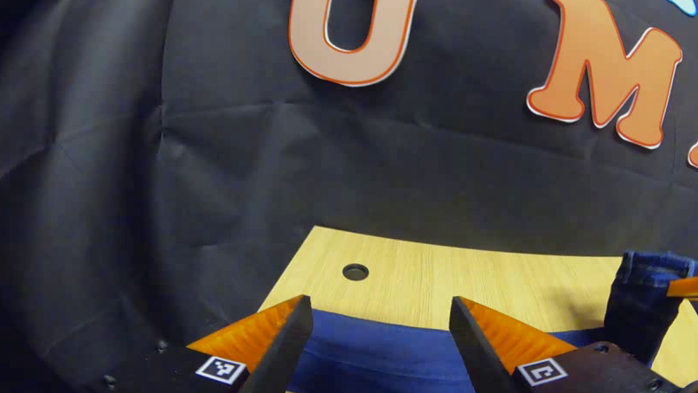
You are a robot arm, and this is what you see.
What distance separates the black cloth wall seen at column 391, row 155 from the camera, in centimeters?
55.1 centimeters
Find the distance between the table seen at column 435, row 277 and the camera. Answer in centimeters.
56.8 centimeters
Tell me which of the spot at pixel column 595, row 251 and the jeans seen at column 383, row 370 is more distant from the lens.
the spot at pixel column 595, row 251
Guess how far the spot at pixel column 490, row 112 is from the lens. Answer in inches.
17.4 inches
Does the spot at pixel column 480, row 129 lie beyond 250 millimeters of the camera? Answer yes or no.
yes
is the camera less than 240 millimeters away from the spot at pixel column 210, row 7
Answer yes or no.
no
